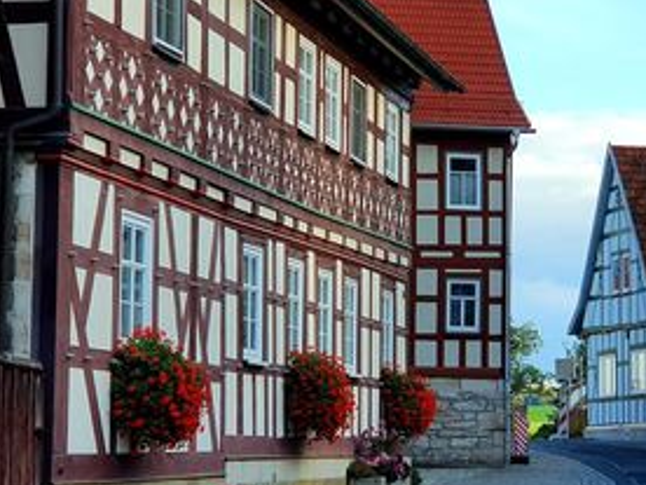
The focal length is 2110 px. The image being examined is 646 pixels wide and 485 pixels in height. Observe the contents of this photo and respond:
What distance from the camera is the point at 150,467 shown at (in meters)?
20.9

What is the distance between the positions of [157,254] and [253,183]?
352 centimetres

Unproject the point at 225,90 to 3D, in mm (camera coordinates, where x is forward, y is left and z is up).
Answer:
(23551, 1081, 1695)

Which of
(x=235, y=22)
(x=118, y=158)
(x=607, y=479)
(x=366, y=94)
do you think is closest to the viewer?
(x=118, y=158)

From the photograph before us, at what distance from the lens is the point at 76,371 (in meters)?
18.9

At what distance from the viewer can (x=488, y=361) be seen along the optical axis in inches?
1852

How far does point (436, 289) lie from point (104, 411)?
28.3 m

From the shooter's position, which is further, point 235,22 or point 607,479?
point 607,479

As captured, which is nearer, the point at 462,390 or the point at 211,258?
the point at 211,258

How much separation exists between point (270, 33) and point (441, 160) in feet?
73.5

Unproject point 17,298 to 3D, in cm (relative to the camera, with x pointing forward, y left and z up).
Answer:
(1844, 266, -49)

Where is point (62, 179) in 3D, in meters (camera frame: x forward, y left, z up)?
(18.52, 2.28, 0.55)

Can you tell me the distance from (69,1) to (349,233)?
1164 centimetres

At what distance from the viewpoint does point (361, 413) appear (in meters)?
31.1

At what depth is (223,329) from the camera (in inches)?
931

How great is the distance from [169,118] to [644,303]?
42.9 m

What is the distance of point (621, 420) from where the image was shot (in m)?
67.5

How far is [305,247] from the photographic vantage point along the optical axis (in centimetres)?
2730

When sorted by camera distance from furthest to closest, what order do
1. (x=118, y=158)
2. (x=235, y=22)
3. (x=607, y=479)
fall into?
(x=607, y=479) > (x=235, y=22) > (x=118, y=158)

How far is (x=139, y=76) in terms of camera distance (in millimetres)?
20490

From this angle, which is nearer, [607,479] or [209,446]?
[209,446]

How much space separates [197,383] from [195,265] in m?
2.53

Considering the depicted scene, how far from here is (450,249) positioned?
47689 mm
